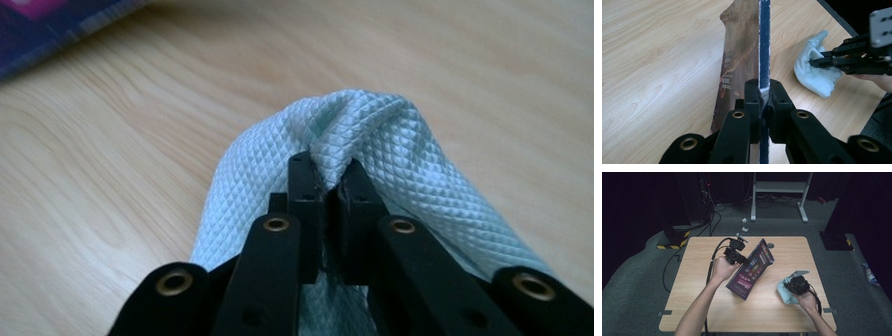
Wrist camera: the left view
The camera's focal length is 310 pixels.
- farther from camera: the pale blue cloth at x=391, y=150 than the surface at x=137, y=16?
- no
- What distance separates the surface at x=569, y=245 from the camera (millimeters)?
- approx. 155 mm
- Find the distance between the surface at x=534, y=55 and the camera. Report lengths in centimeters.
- approx. 20 cm
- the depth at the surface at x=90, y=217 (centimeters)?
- approx. 15 cm
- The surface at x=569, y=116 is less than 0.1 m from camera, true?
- no
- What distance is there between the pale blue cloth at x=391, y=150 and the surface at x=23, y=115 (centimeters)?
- approx. 21 cm
